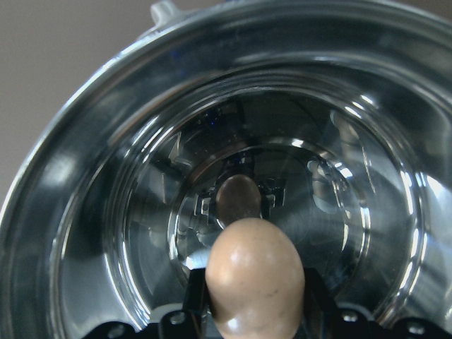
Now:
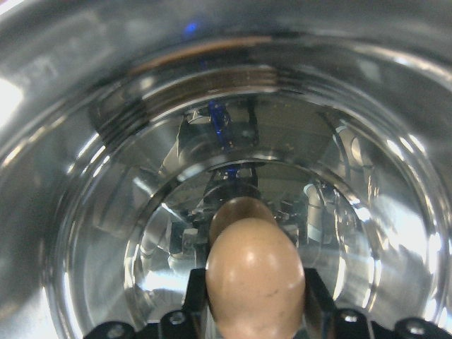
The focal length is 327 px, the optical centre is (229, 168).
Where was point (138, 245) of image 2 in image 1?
[175, 225]
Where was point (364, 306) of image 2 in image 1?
[363, 249]
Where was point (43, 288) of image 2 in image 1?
[113, 266]
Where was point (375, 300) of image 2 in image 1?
[371, 242]
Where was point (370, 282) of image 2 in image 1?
[365, 229]
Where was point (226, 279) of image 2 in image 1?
moved
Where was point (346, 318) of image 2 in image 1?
on the gripper
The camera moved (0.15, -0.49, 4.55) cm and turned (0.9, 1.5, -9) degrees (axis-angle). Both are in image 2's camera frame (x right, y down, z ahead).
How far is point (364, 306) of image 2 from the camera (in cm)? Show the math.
Same point in image 1: (363, 249)
Lens distortion: small
Corrected for the turn = (363, 249) rotated by (-0.9, -1.5, 9) degrees = (339, 273)
Shift in y = 273 − 306 = -33 px
Pixels from centre = 273 − 168 = 105 px
Depth = (focal length × move down − pixels from centre × move ahead) / shift = (327 × (-0.49) − 105 × 4.55) / (-33) = (-160.23 − 477.75) / (-33) = -637.98 / (-33) = 19.3 cm
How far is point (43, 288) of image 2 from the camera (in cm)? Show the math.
Same point in image 1: (113, 266)
Lens distortion: small
Corrected for the turn = (113, 266) rotated by (-0.9, -1.5, 9) degrees = (88, 252)
Shift in x = 88 − 43 = 45 px
Pixels from centre = 88 − 229 = -141 px
Depth = (focal length × move right − pixels from centre × move ahead) / shift = (327 × 0.15 − (-141) × 4.55) / 45 = (49.05 − (-641.55)) / 45 = 690.6 / 45 = 15.3 cm
